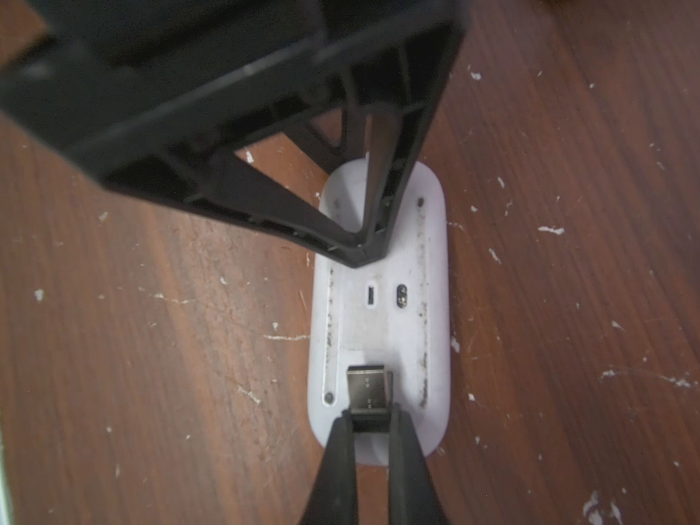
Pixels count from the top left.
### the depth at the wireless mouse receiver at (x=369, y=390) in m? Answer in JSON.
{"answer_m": 0.095}

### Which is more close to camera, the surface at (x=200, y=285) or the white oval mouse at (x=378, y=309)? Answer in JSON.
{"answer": "white oval mouse at (x=378, y=309)"}

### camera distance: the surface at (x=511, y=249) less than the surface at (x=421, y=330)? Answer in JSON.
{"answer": false}

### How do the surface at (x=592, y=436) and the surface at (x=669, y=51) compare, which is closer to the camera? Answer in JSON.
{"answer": "surface at (x=592, y=436)"}

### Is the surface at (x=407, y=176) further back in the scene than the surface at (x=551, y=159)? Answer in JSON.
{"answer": false}

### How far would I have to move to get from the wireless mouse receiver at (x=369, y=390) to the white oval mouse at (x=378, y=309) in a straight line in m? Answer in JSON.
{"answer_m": 0.028}

